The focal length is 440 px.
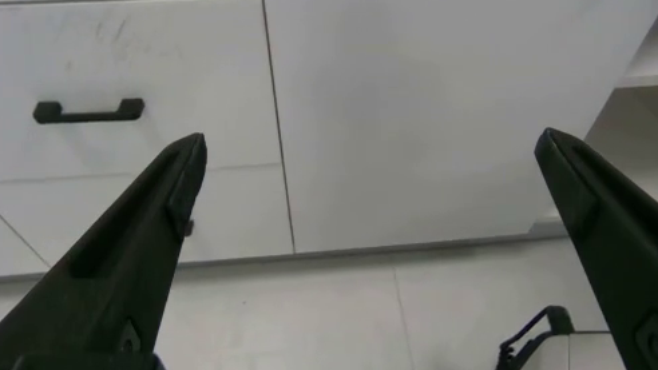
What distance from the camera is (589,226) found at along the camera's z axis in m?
0.104

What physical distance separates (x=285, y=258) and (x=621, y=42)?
586mm

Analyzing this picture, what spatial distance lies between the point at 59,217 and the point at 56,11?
310mm

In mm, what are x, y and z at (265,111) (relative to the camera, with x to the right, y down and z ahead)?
(-69, -79, 472)

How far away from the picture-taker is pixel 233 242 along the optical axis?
2.144ft

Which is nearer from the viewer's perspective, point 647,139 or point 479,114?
point 479,114

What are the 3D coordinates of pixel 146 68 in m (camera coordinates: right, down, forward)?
(-0.177, -0.112, 0.424)

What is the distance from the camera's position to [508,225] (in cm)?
67.8

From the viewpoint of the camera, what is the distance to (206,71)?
430mm

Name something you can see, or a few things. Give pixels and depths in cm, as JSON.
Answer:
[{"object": "closed cabinet door", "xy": [454, 74], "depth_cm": 45.3}, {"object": "black handle", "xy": [87, 116], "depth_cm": 43.9}, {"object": "drawer", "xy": [92, 74], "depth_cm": 42.6}]

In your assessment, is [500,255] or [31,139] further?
[500,255]

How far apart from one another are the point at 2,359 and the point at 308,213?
548mm

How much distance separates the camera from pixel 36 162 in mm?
511

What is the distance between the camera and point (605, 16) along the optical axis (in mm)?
413

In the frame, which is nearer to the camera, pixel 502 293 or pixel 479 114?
pixel 479 114

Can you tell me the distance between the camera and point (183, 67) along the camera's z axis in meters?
0.426

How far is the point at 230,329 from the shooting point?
0.715 meters
